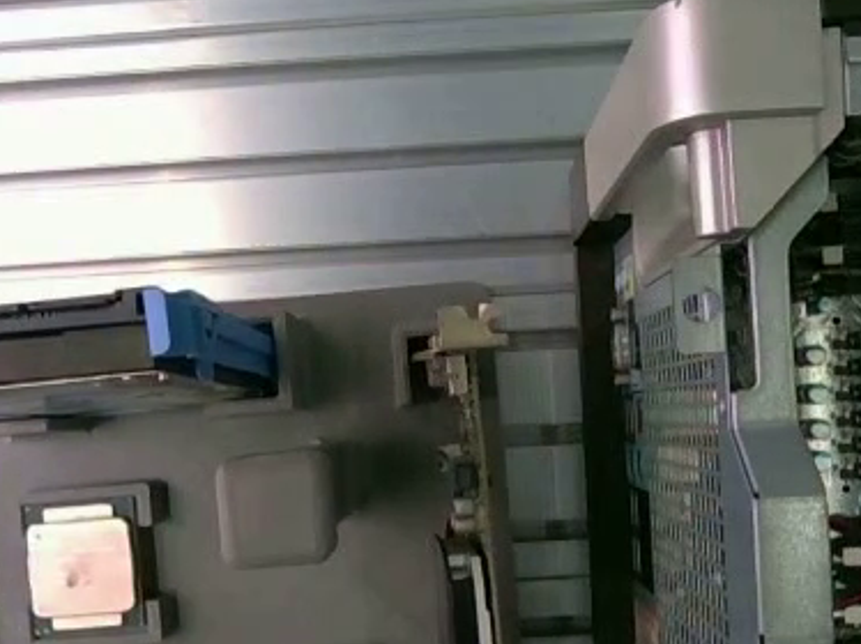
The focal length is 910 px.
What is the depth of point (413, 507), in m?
0.372
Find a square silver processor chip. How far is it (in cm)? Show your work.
Location: (81, 557)
Edges: (76, 507), (86, 626)
Apparent span = √((86 - 76)² + (626 - 507)²) = 119 px
True span ≈ 4.8 cm
Depth = focal length × true span / apparent span = 910 × 4.8 / 119 = 36.7 cm
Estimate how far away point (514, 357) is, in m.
0.380
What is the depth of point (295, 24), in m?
0.387
